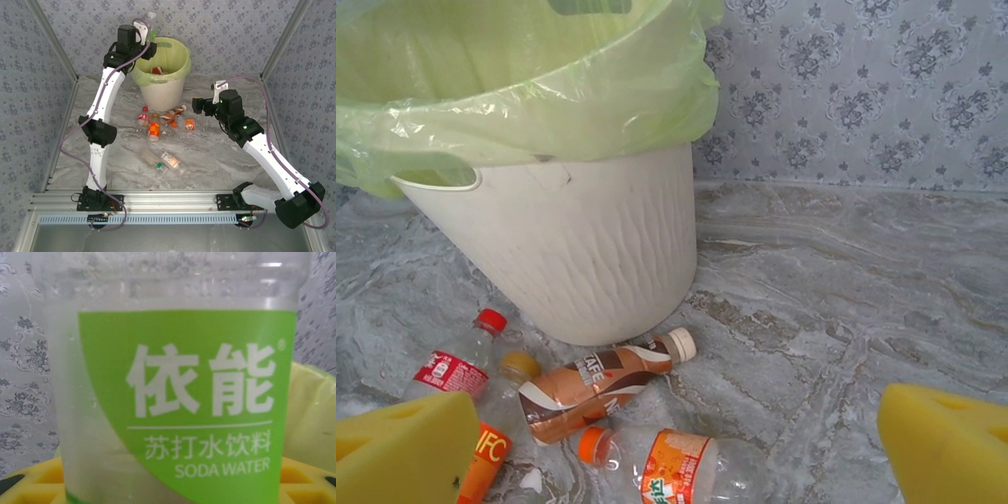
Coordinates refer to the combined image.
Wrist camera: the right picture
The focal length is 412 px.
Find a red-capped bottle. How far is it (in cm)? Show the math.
Position in the image: (455, 367)
Edges: (438, 346), (485, 382)
Size in the image = sqrt((485 - 438)^2 + (382 - 346)^2) = 59 px
Real size: about 5.8 cm
Depth = focal length * real size / size in the image = 412 * 5.8 / 59 = 40.5 cm
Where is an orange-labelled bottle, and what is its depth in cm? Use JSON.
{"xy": [672, 466], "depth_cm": 30.4}
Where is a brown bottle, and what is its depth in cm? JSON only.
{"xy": [600, 383], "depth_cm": 35.5}
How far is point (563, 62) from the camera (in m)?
0.430
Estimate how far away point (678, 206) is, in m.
0.360
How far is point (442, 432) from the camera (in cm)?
8.2
